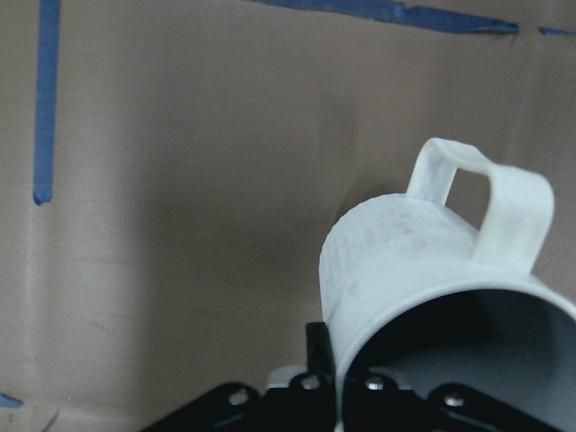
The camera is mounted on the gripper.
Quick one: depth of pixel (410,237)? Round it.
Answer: I'd say 0.16 m.
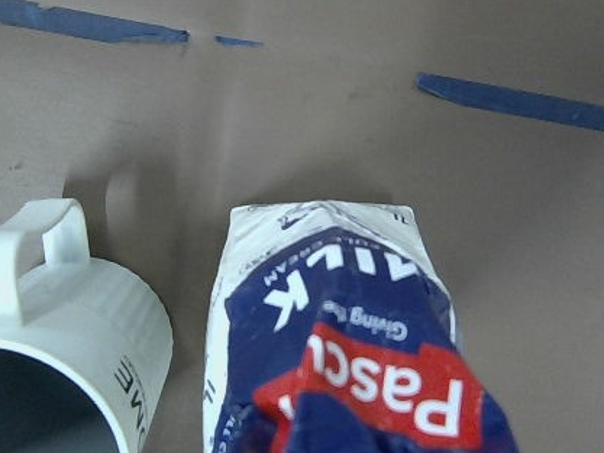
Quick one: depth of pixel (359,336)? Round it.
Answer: I'd say 0.13 m.
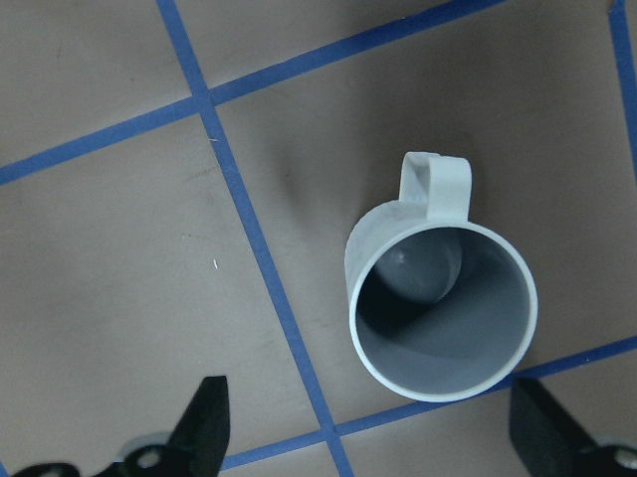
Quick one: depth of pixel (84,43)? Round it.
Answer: I'd say 0.26 m.
